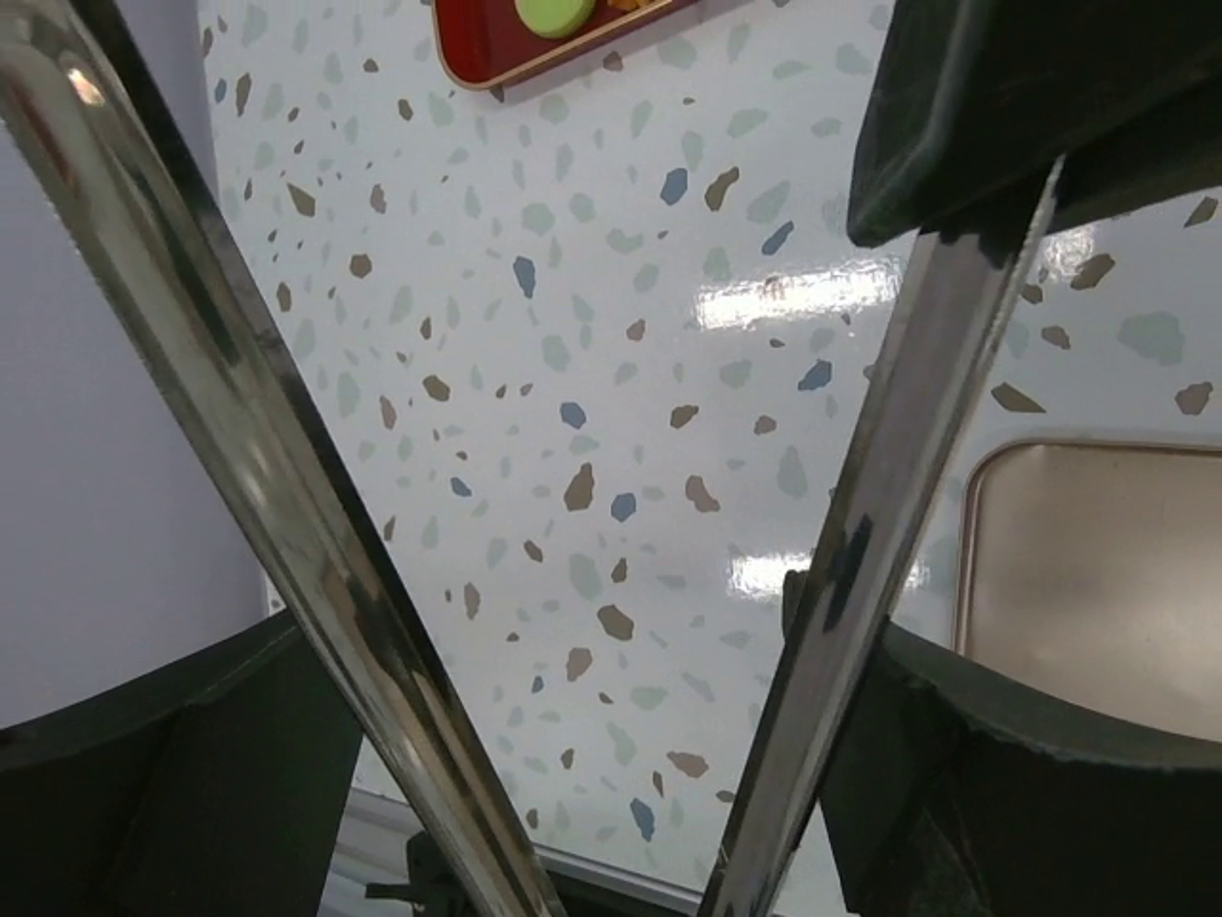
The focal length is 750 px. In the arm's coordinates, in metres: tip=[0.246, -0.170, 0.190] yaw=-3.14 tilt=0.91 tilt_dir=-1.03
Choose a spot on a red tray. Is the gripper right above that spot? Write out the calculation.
Red tray: pixel (485, 46)
Spot straight below the gripper: (839, 492)
Offset right in the picture ~ -0.179 m
Offset up in the picture ~ 0.207 m
Picture right, in the arm's axes = (cos(yaw), sin(yaw)) = (cos(-3.14), sin(-3.14)) = (-1.000, -0.002)
Picture up, in the arm's axes = (-sin(yaw), cos(yaw)) = (0.002, -1.000)
Move = offset right * picture right + offset up * picture up = -0.179 * (-1.000, -0.002) + 0.207 * (0.002, -1.000) = (0.179, -0.207) m
Target = tip + move = (0.246, -0.170) + (0.179, -0.207) = (0.425, -0.377) m
Length of the move = sqrt(0.179**2 + (-0.207)**2) = 0.274 m
Lined up (within 0.02 m)? 0.274 >= 0.02, so no
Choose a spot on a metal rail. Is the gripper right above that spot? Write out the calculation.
Metal rail: pixel (86, 115)
Spot straight below the gripper: (839, 492)
Offset right in the picture ~ 0.015 m, ignoring height (the point only appears left of the landing spot because of the viewpoint)
Offset up in the picture ~ 0.060 m
Picture right, in the arm's axes = (cos(yaw), sin(yaw)) = (cos(-3.14), sin(-3.14)) = (-1.000, -0.002)
Picture up, in the arm's axes = (-sin(yaw), cos(yaw)) = (0.002, -1.000)
Move = offset right * picture right + offset up * picture up = 0.015 * (-1.000, -0.002) + 0.060 * (0.002, -1.000) = (-0.015, -0.060) m
Target = tip + move = (0.246, -0.170) + (-0.015, -0.060) = (0.231, -0.230) m
Length of the move = sqrt((-0.015)**2 + (-0.060)**2) = 0.062 m
Lined up (within 0.02 m)? 0.062 >= 0.02, so no
